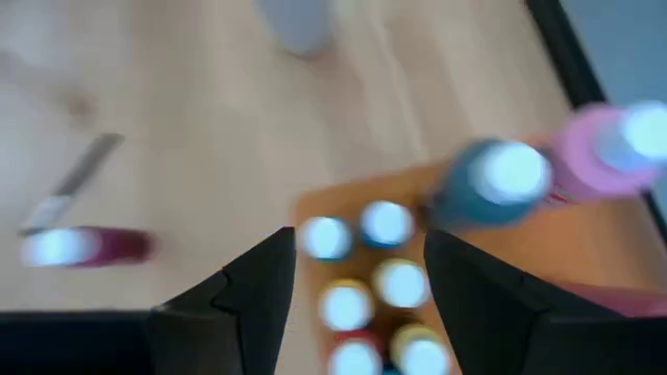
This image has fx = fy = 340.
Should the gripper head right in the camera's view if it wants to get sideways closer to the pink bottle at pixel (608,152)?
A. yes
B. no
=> A
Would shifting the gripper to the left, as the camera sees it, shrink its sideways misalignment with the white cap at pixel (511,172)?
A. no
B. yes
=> A
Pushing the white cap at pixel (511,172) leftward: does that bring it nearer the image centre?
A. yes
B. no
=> A
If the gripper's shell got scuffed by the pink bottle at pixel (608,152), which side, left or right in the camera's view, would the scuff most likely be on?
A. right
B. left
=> A
